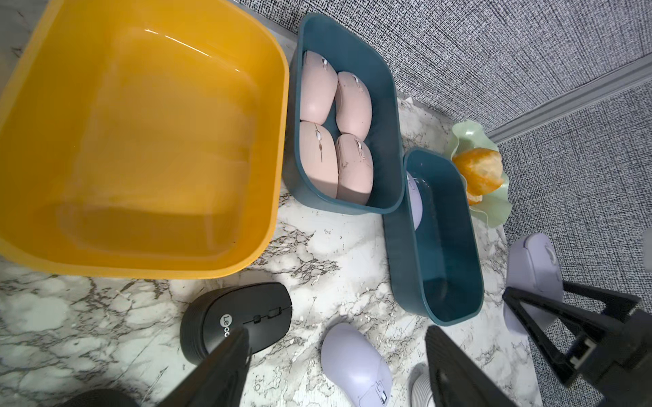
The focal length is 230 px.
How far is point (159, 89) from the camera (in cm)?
22.1
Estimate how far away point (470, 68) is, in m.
0.465
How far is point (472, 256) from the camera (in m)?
0.369
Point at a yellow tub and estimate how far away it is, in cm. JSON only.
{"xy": [143, 102], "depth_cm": 21.2}
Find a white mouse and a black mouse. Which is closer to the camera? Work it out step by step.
White mouse: at (354, 365), depth ≈ 24.3 cm
Black mouse: at (254, 307), depth ≈ 20.5 cm
Comparison: 20.5 < 24.3
Answer: black mouse
